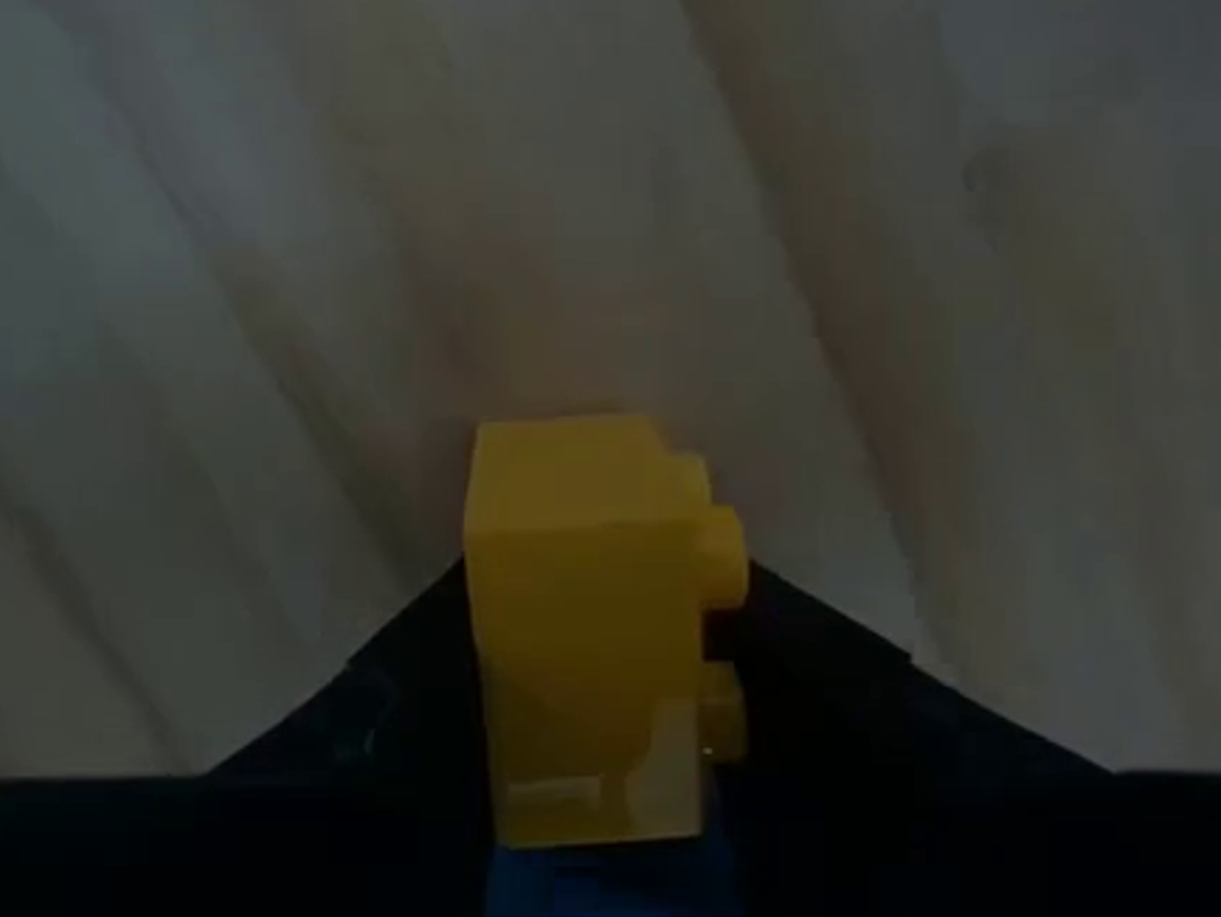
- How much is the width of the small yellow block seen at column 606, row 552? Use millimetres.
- Close to 20mm.
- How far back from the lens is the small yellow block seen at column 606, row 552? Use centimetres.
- Approximately 8.0cm.
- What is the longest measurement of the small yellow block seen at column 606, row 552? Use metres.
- It's 0.043m long.
